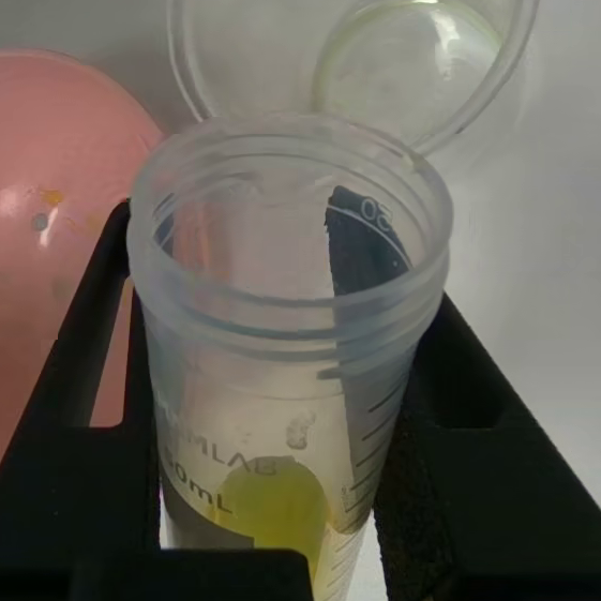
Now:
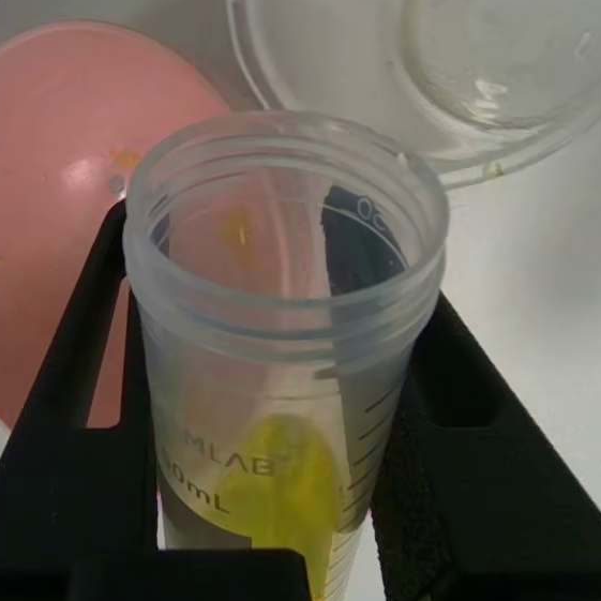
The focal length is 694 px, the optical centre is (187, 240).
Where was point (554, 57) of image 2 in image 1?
[438, 126]
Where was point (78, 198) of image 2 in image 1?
[2, 229]
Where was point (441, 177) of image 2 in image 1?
hidden
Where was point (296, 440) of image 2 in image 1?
moved
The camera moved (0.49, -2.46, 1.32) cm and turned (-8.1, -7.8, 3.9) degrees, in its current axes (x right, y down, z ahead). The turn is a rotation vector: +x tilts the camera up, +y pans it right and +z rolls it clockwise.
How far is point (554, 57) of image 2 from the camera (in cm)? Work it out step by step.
In image 1: (438, 126)
Lens distortion: small
With the camera's turn undone = (438, 126) rotated by (8.1, 7.8, -3.9) degrees = (550, -11)
Parallax in y = -11 − 57 = -68 px
Pixels from centre = -11 − 240 = -251 px
Depth = (focal length × move down − pixels from centre × move ahead) ÷ parallax = (694 × (-2.46) − (-251) × 1.32) ÷ (-68) = (-1707.24 − (-331.32)) ÷ (-68) = -1375.92 ÷ (-68) = 20.2 cm
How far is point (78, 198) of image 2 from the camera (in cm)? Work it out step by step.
In image 1: (2, 229)
Lens distortion: small
With the camera's turn undone = (2, 229) rotated by (8.1, 7.8, -3.9) degrees = (95, 141)
Parallax in y = 141 − 198 = -57 px
Pixels from centre = 141 − 240 = -99 px
Depth = (focal length × move down − pixels from centre × move ahead) ÷ parallax = (694 × (-2.46) − (-99) × 1.32) ÷ (-57) = (-1707.24 − (-130.68)) ÷ (-57) = -1576.56 ÷ (-57) = 27.7 cm
